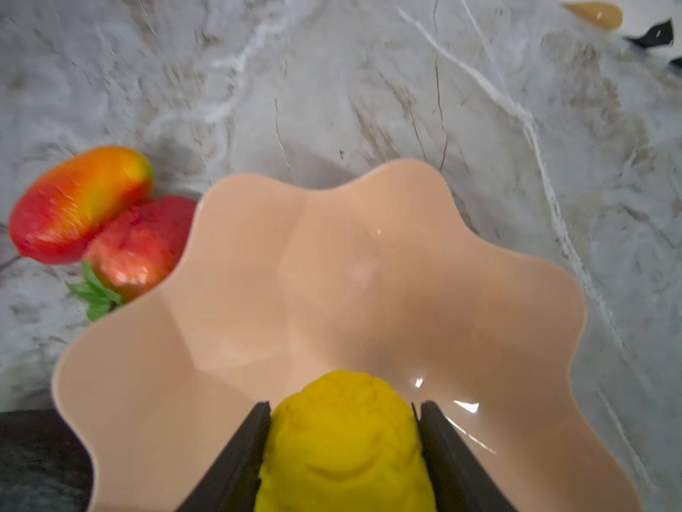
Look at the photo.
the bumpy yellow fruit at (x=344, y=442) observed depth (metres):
0.075
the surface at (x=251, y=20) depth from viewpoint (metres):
0.238
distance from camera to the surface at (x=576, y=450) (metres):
0.141
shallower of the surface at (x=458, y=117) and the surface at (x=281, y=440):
surface at (x=281, y=440)
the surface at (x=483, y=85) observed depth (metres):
0.241
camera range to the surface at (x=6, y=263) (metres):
0.193
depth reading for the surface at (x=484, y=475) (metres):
0.064
